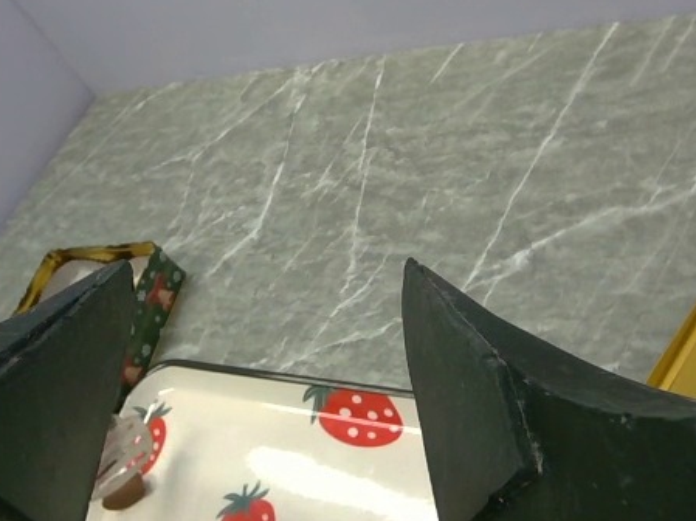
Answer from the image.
Quick check: fingertips to the tray at column 279, row 476, along the approach axis, how far?
A) 5cm
B) 3cm
A
